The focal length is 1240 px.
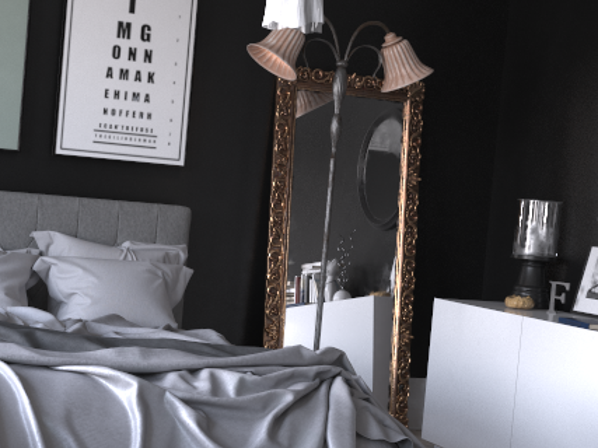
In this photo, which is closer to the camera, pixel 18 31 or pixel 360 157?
pixel 18 31

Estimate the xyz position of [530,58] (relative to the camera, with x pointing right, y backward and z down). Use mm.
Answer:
(1432, -7820, -1029)

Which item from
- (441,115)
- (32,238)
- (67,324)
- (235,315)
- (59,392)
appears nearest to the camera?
(59,392)

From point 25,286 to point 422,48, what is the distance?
9.74ft

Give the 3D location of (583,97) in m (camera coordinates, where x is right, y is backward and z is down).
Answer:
(1.64, -7.29, -0.73)

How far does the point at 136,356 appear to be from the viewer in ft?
15.9

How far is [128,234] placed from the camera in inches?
275

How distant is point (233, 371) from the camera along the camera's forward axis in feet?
15.6

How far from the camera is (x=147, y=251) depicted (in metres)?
6.92

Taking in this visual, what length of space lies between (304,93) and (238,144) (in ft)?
1.69

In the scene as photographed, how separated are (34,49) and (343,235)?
215cm

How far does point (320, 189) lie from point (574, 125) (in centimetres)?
154

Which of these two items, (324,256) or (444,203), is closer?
(324,256)

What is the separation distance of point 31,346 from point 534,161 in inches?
154

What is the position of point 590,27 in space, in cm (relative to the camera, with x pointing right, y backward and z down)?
(168, -728, -113)

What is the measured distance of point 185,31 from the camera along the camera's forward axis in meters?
7.18

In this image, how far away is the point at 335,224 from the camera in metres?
7.56

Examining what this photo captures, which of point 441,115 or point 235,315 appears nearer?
point 235,315

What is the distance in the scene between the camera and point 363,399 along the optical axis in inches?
197

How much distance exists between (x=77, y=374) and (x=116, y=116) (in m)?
2.75

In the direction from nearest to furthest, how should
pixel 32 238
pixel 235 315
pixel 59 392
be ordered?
pixel 59 392, pixel 32 238, pixel 235 315

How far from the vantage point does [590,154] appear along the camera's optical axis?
718 cm

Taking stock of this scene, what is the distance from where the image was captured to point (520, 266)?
25.4ft
